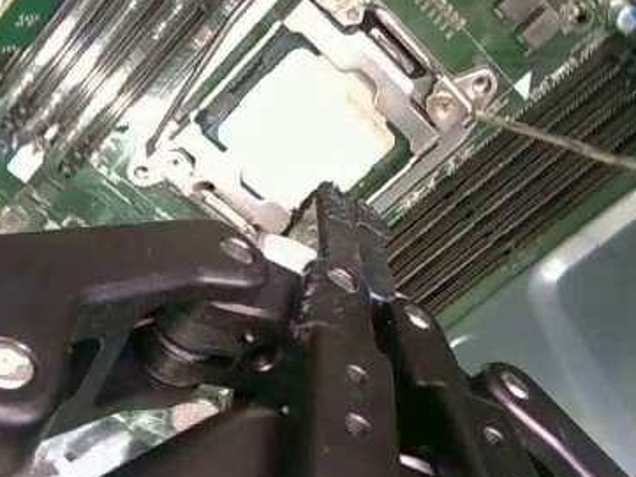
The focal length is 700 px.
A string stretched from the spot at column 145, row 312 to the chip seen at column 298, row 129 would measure 4.9 inches.
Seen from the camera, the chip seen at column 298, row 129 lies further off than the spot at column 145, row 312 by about 4.6 inches.
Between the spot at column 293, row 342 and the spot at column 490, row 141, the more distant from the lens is the spot at column 490, row 141.
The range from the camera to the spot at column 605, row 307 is 8.5 inches.
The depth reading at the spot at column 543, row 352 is 8.6 inches.
